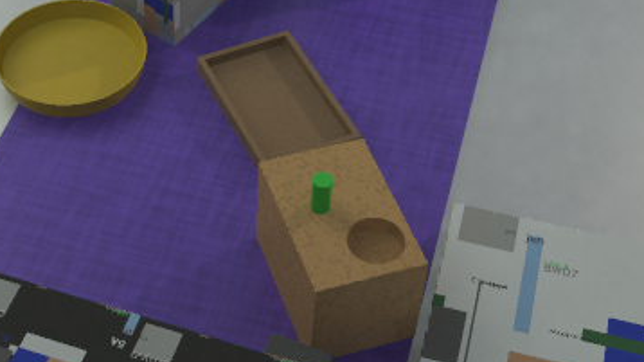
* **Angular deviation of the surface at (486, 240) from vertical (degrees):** 90
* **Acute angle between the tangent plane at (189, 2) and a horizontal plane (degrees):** 90
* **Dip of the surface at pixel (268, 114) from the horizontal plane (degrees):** 0
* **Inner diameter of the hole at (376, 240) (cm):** 3.3
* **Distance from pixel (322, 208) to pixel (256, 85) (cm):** 18.4
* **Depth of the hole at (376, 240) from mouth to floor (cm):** 1.0
